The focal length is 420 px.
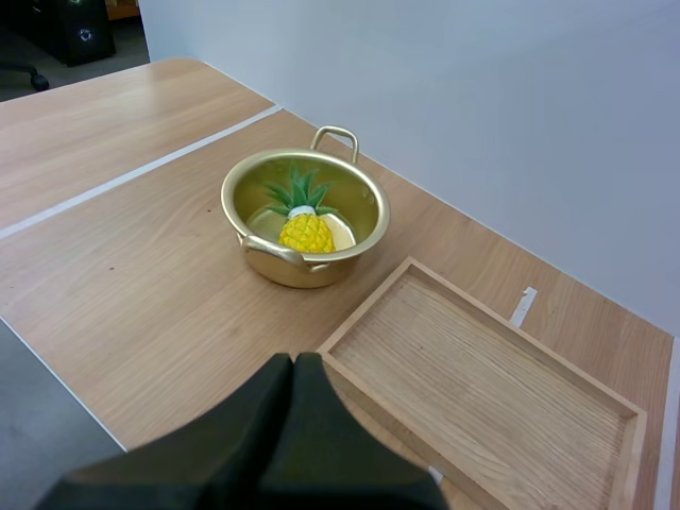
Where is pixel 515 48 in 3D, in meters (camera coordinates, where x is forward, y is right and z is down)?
(0.404, 0.170, -0.207)

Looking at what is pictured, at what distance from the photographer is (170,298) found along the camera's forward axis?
1.252ft

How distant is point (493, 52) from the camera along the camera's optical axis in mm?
419

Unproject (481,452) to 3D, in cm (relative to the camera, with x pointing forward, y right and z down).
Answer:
(33.0, 11.1, 15.6)

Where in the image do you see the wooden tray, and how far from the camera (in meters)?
(499, 388), 0.372 meters

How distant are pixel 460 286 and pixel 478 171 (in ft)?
0.48

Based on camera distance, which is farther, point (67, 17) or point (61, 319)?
point (67, 17)

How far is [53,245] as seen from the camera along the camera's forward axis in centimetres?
39.6

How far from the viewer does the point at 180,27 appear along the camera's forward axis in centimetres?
68.4

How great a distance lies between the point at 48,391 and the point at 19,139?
0.34 m

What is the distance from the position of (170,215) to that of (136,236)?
0.147 ft

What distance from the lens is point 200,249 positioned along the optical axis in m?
0.43

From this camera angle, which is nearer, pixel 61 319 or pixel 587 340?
pixel 61 319

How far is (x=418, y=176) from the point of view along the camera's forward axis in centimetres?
56.0

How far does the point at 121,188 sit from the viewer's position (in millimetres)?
464

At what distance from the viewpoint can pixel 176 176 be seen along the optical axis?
49.5 cm

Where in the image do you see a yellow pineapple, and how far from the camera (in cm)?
(303, 225), 39.7 cm

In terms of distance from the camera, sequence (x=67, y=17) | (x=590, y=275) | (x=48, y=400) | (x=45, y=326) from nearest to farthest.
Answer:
(x=48, y=400) → (x=45, y=326) → (x=590, y=275) → (x=67, y=17)

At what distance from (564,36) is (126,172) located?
48.0 centimetres
